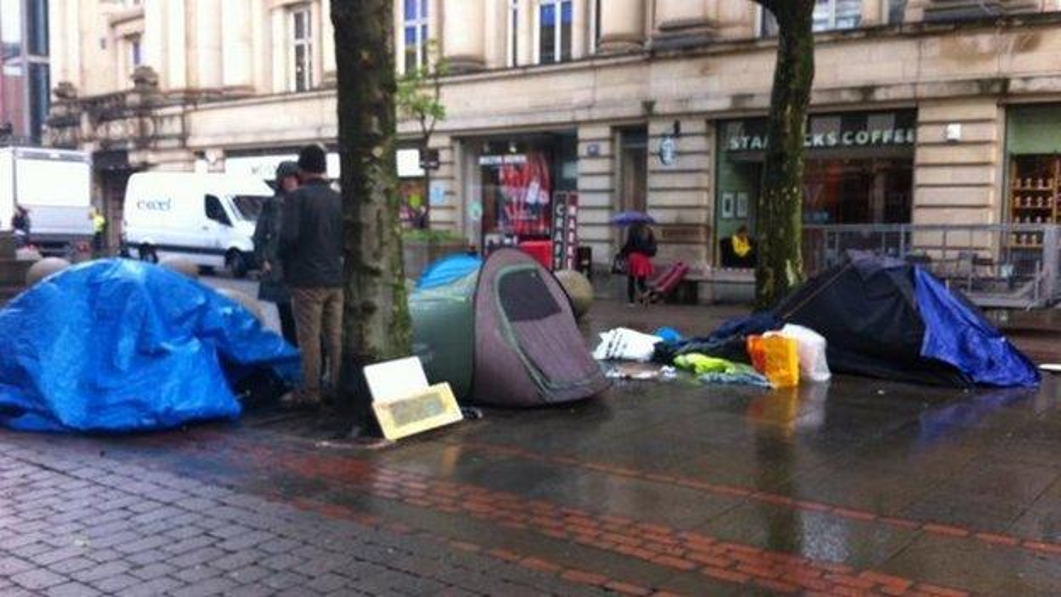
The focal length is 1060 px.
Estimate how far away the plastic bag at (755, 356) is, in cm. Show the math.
Endpoints: (753, 334), (760, 373)
True size ≈ 36.8 cm
Size in the image = √((760 − 753)² + (373 − 334)²) = 40 px
Distance = focal length × true size / size in the image = 1060 × 36.8 / 40 = 975.2 cm
